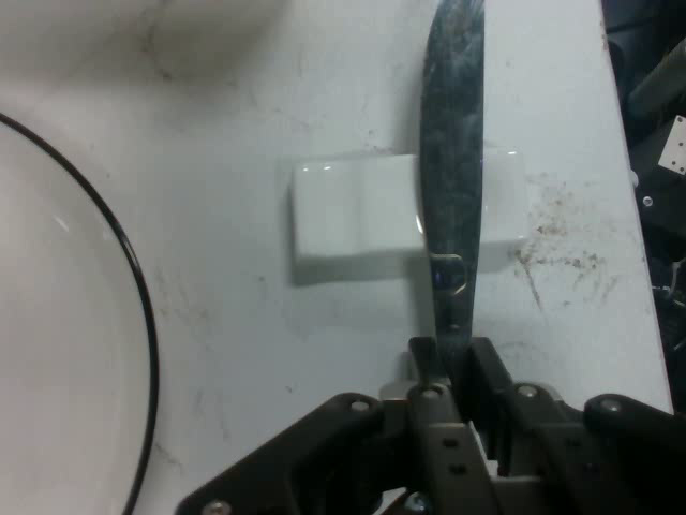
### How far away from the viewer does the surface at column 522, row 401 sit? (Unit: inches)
5.3 in

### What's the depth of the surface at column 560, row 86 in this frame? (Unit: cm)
21.6 cm

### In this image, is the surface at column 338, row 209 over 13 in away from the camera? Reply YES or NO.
NO

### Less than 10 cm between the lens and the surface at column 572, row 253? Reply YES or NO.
NO

